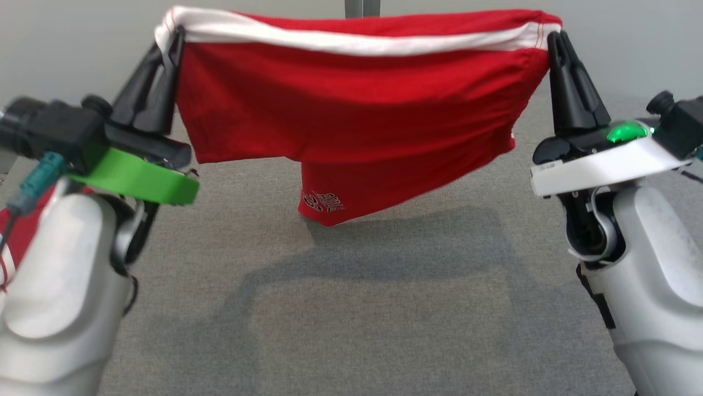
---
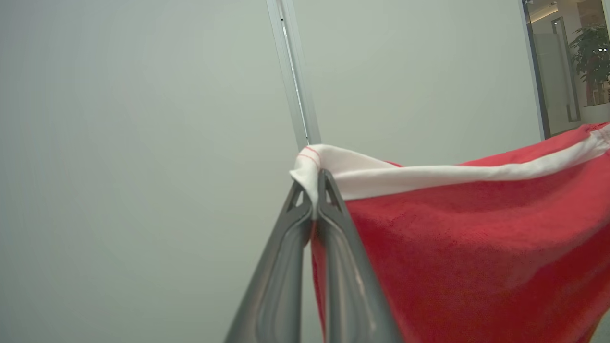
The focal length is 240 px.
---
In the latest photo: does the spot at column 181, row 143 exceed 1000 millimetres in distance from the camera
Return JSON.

{"answer": false}

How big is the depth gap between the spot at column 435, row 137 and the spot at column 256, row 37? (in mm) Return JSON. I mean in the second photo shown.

{"answer_mm": 119}

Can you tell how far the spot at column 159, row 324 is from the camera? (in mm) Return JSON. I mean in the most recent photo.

{"answer_mm": 585}

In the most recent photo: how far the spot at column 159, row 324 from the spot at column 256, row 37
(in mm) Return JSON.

{"answer_mm": 800}

